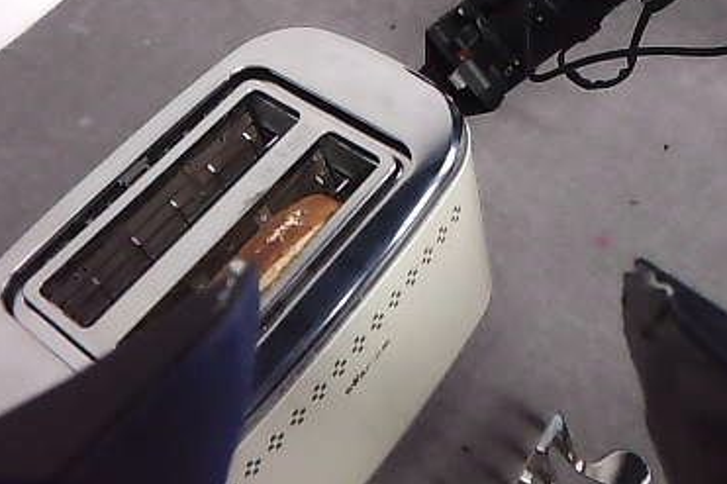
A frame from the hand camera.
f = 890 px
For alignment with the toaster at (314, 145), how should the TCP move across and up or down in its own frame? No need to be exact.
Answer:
6 centimeters left; 10 centimeters down
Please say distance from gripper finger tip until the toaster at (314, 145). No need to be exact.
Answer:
32 centimeters
